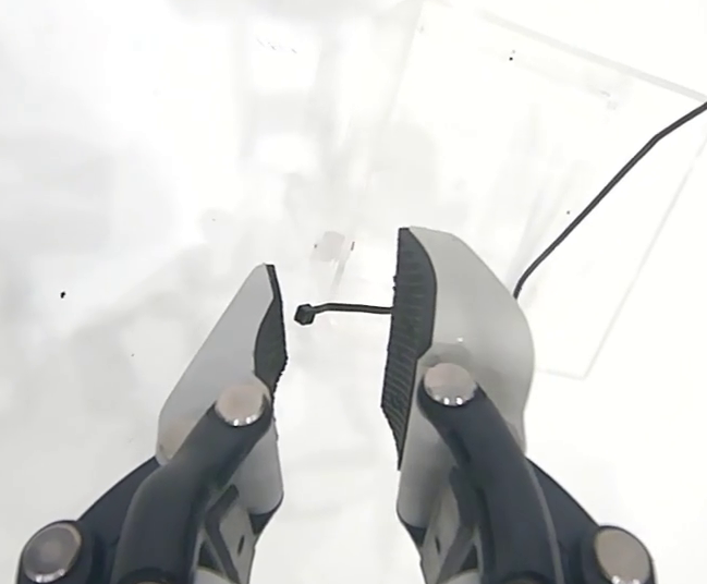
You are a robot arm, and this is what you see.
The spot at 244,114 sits 0.16 m from the camera.
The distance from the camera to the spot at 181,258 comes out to 0.18 m.
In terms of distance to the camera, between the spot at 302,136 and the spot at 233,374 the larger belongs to the spot at 302,136.
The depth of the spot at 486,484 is 0.08 m.
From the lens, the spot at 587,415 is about 0.24 m away.
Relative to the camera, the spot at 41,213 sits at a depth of 0.17 m.
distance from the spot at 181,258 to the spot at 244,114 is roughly 0.05 m
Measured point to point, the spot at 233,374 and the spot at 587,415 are 0.20 m apart.
